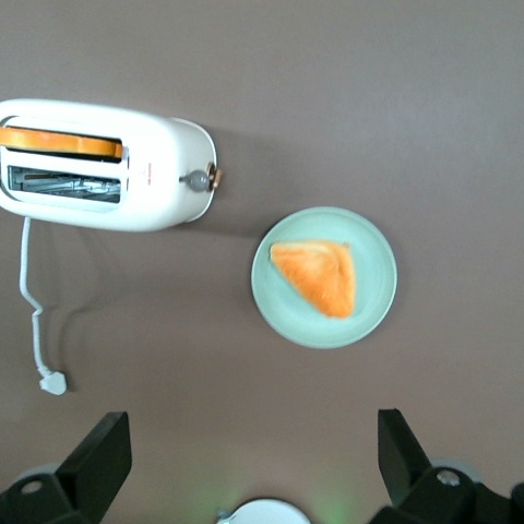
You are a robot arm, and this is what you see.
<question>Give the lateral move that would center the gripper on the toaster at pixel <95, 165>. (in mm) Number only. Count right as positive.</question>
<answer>-192</answer>
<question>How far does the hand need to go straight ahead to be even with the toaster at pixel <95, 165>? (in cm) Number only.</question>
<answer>30.5</answer>
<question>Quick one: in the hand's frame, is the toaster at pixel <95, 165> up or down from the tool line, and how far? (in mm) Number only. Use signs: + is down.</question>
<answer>-119</answer>
